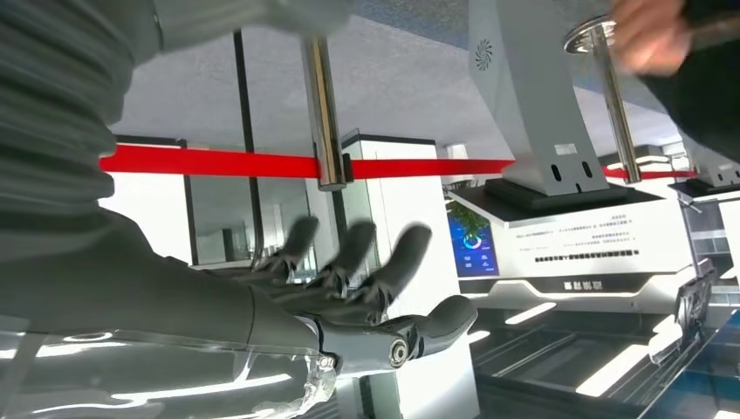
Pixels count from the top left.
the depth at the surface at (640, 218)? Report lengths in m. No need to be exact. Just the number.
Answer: 6.9
